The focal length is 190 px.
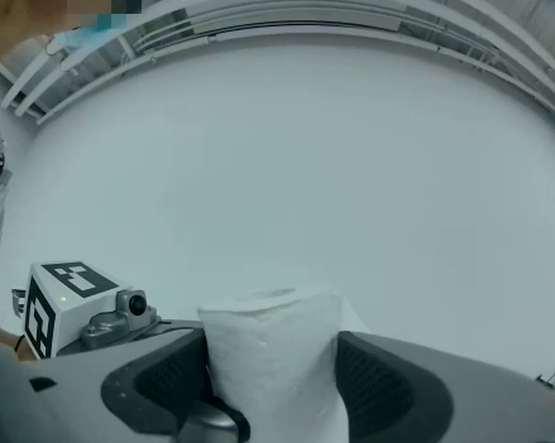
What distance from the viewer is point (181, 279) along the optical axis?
505 mm

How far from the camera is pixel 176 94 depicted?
81.5cm

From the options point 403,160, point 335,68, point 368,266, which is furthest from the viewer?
point 335,68

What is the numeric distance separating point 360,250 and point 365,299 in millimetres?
135

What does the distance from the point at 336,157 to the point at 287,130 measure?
20.0cm

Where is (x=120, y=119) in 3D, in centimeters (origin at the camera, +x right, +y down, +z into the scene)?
(-85.1, -59.3, 81.3)

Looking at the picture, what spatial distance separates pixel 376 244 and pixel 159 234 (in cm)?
66.5

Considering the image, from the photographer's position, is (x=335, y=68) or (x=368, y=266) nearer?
(x=368, y=266)

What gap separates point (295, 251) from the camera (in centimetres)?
51.4

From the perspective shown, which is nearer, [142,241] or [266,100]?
[142,241]

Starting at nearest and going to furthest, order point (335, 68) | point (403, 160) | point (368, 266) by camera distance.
1. point (368, 266)
2. point (403, 160)
3. point (335, 68)

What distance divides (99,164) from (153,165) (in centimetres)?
39.3

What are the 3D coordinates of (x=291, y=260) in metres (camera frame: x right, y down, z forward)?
(0.038, 0.105, 0.507)

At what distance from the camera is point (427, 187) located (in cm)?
56.1

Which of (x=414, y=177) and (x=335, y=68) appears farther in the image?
(x=335, y=68)

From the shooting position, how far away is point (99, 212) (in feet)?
2.027

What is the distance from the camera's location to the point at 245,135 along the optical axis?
0.666 m

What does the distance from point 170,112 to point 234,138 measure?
1.349 feet

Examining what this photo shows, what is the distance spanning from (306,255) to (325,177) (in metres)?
0.253

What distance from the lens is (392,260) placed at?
49.0cm

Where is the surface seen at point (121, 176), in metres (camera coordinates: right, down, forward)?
(-0.655, -0.210, 0.667)

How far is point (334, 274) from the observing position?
0.488 metres

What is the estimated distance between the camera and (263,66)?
827 millimetres
